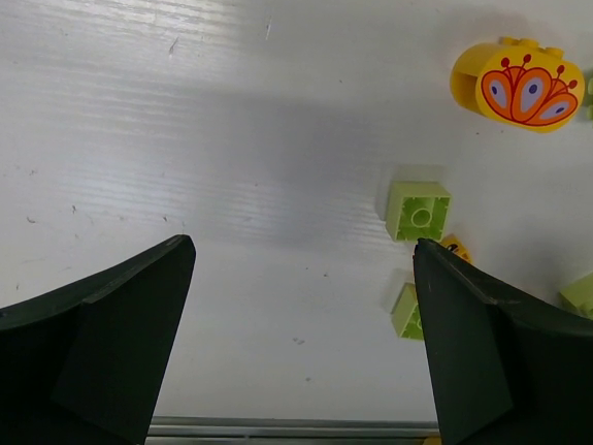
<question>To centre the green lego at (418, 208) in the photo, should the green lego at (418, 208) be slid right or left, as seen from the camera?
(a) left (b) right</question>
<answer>(a) left</answer>
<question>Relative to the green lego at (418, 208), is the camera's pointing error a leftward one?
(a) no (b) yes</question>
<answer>(b) yes</answer>
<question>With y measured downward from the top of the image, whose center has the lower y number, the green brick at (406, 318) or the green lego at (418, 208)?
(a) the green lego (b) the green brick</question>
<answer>(a) the green lego</answer>
